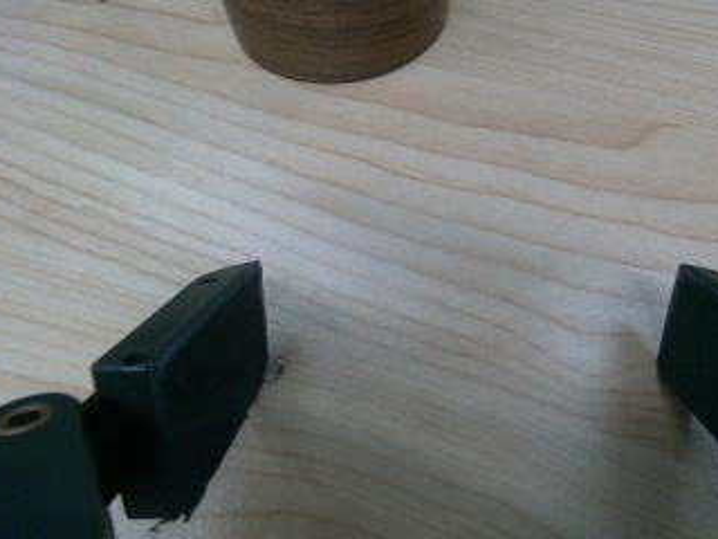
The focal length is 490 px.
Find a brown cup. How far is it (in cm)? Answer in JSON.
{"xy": [317, 39], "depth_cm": 12.6}
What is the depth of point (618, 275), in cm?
11.1
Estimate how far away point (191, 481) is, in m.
0.065
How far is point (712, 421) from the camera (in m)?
0.077
